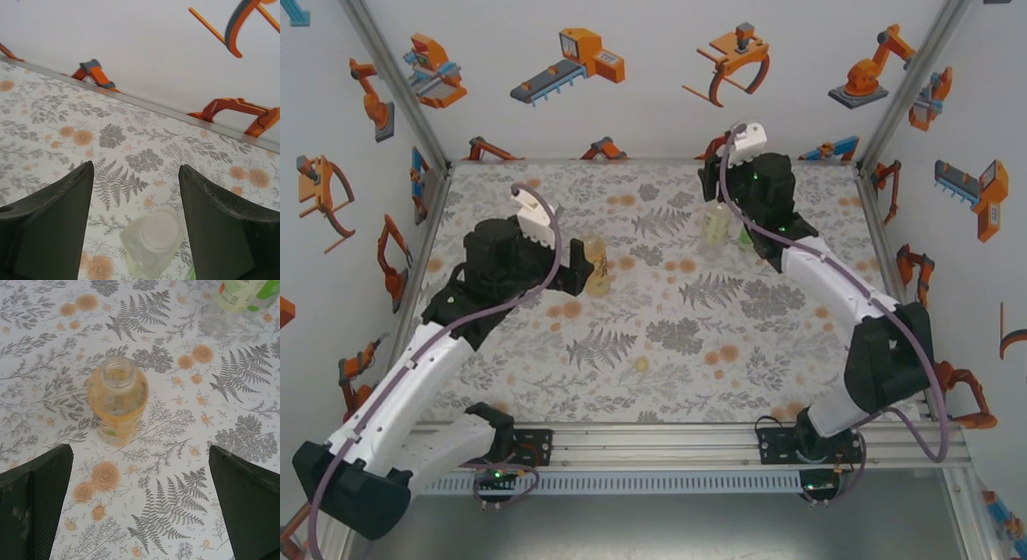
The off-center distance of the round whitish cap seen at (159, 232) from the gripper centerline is 3.6 cm to the right.
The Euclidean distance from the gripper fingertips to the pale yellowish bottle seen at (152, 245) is 27.3 cm.
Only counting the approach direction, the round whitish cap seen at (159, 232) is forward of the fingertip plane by 4.7 cm.
